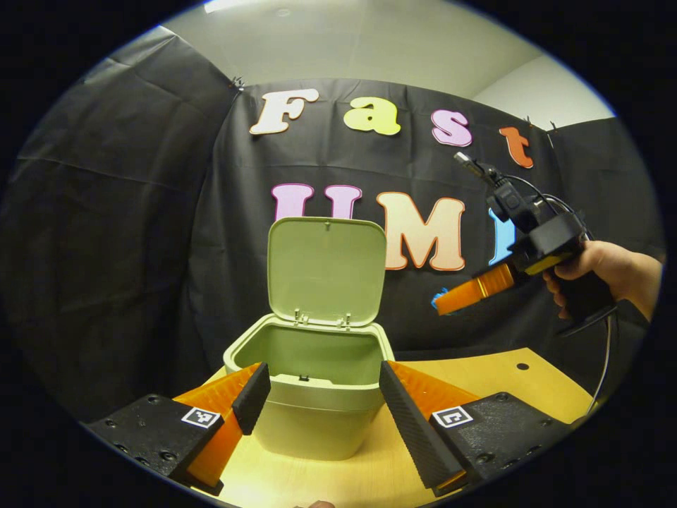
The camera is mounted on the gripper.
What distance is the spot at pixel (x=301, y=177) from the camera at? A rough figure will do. 72 cm.
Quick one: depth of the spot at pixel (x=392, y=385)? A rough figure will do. 10 cm.
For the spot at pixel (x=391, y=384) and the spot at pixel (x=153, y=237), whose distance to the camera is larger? The spot at pixel (x=153, y=237).
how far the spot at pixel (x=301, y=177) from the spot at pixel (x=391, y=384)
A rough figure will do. 74 cm.
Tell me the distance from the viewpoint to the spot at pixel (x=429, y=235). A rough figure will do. 71 cm.
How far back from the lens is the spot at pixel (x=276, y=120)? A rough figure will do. 71 cm.
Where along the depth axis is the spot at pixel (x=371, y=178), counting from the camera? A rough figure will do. 71 cm.
